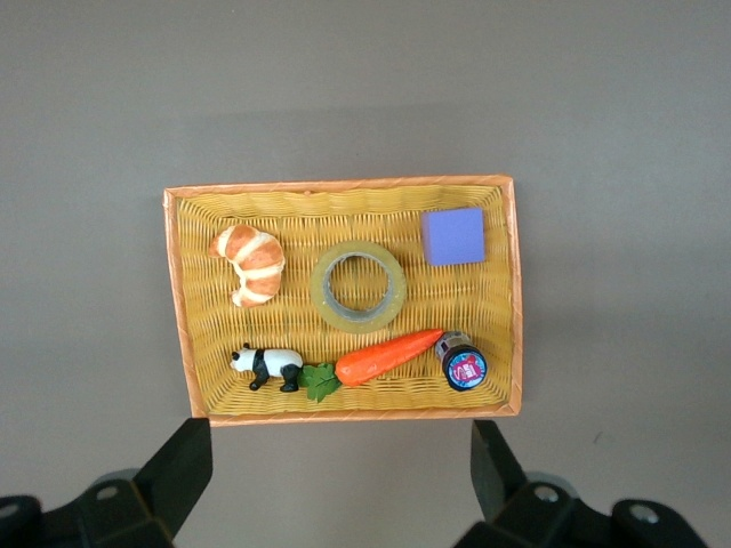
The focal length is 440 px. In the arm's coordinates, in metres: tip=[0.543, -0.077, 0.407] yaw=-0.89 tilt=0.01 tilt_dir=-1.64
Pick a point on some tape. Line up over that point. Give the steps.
Tape: pixel (344, 319)
Going straight down, the gripper lands at: (359, 297)
Offset right in the image ~ -0.017 m
Offset up in the image ~ -0.018 m
Image right, in the arm's axes = (cos(yaw), sin(yaw)) = (cos(-0.89), sin(-0.89)) = (0.629, -0.777)
Image up, in the arm's axes = (-sin(yaw), cos(yaw)) = (0.777, 0.629)
Move = offset right * image right + offset up * image up = -0.017 * (0.629, -0.777) + (-0.018) * (0.777, 0.629) = (-0.025, 0.002) m
Goal = tip + move = (0.543, -0.077) + (-0.025, 0.002) = (0.518, -0.075) m
Distance to move = sqrt((-0.025)**2 + 0.002**2) = 0.025 m
Lined up before moving (within 0.02 m)? 0.025 >= 0.02, so no
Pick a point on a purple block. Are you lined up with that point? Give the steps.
Purple block: pixel (452, 233)
Going straight down, the gripper lands at: (359, 297)
Offset right in the image ~ 0.108 m
Offset up in the image ~ 0.080 m
Image right, in the arm's axes = (cos(yaw), sin(yaw)) = (cos(-0.89), sin(-0.89)) = (0.629, -0.777)
Image up, in the arm's axes = (-sin(yaw), cos(yaw)) = (0.777, 0.629)
Move = offset right * image right + offset up * image up = 0.108 * (0.629, -0.777) + 0.080 * (0.777, 0.629) = (0.130, -0.034) m
Goal = tip + move = (0.543, -0.077) + (0.130, -0.034) = (0.673, -0.111) m
Distance to move = sqrt(0.130**2 + (-0.034)**2) = 0.134 m
Lined up (within 0.02 m)? 0.134 >= 0.02, so no
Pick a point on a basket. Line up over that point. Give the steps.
Basket: pixel (473, 299)
Going straight down, the gripper lands at: (359, 297)
Offset right in the image ~ 0.146 m
Offset up in the image ~ -0.005 m
Image right, in the arm's axes = (cos(yaw), sin(yaw)) = (cos(-0.89), sin(-0.89)) = (0.629, -0.777)
Image up, in the arm's axes = (-sin(yaw), cos(yaw)) = (0.777, 0.629)
Move = offset right * image right + offset up * image up = 0.146 * (0.629, -0.777) + (-0.005) * (0.777, 0.629) = (0.088, -0.117) m
Goal = tip + move = (0.543, -0.077) + (0.088, -0.117) = (0.631, -0.194) m
Distance to move = sqrt(0.088**2 + (-0.117)**2) = 0.146 m
Lined up before moving (within 0.02 m)? 0.146 >= 0.02, so no
